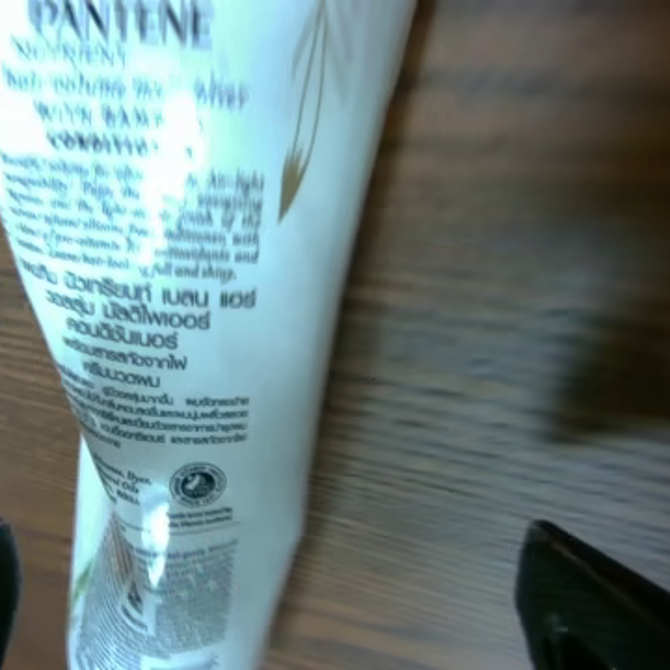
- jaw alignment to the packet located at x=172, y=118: 0.010 m to the left, 0.065 m up
